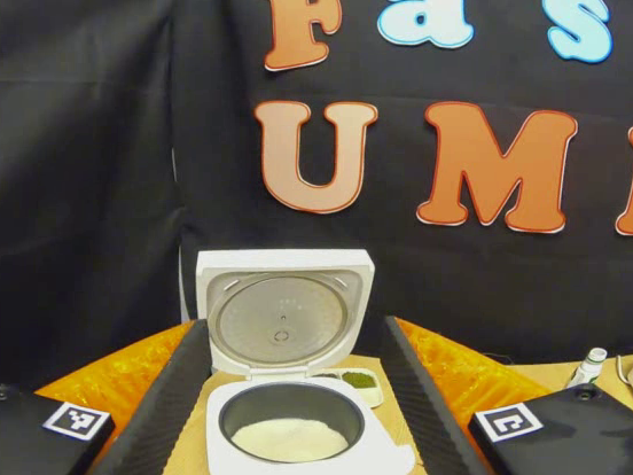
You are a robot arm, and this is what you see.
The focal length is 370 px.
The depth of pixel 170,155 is 97 cm.
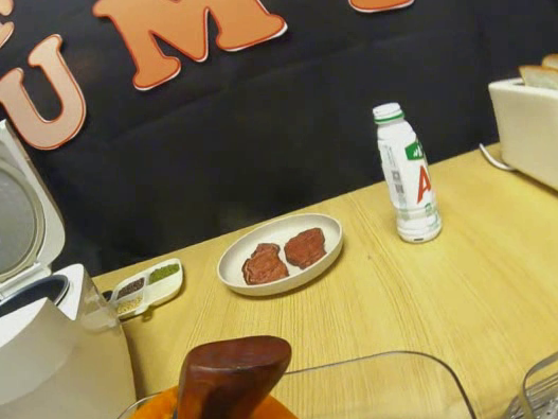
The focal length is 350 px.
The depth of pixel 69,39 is 63 cm.
